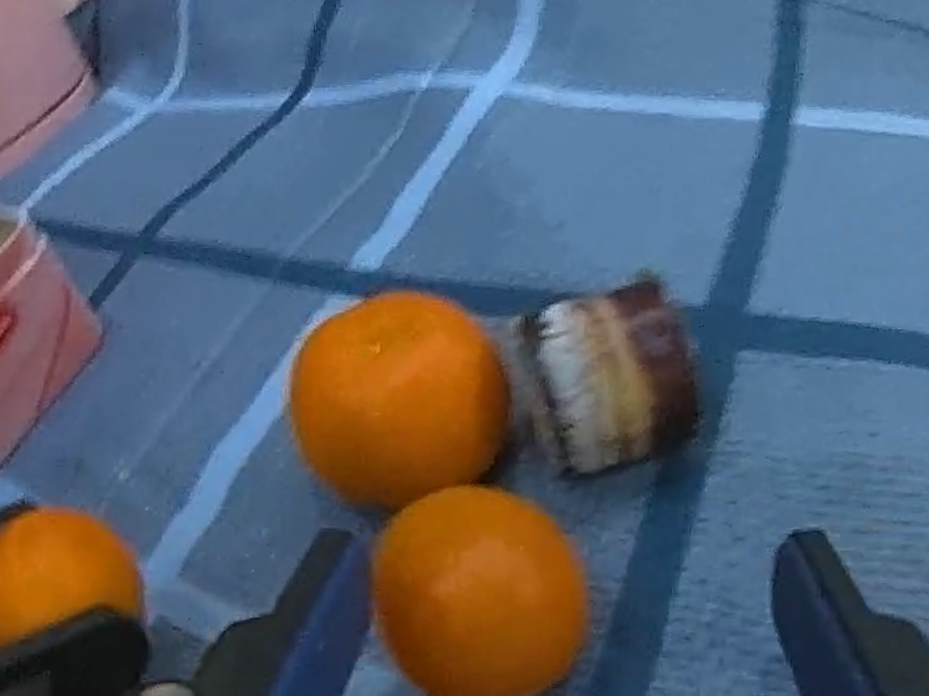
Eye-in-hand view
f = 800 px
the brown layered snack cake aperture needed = 3.3 cm.
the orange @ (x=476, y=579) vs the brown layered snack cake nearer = The orange.
